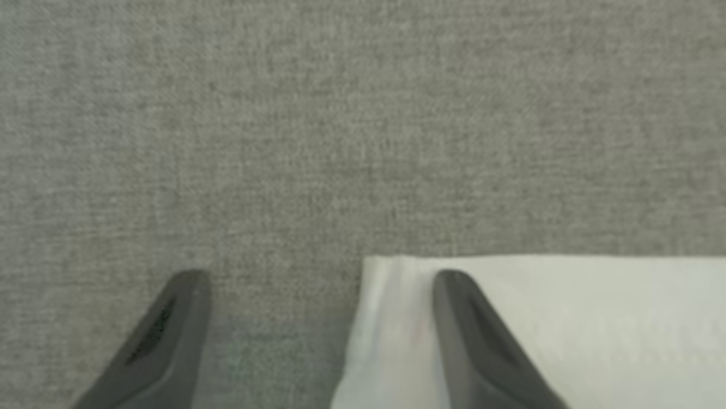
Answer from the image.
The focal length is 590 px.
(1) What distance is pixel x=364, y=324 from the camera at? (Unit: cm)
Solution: 10.1 centimeters
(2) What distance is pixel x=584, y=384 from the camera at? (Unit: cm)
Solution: 10.1 centimeters
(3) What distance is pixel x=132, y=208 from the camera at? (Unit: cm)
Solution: 10.3 centimeters
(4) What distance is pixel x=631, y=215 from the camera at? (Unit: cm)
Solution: 10.8 centimeters
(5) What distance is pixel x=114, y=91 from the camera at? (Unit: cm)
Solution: 10.7 centimeters
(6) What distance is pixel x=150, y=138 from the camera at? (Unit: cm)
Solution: 10.6 centimeters
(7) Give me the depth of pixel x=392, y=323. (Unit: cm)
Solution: 10.1 centimeters
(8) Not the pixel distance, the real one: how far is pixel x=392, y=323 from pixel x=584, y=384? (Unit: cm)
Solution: 3.4 centimeters
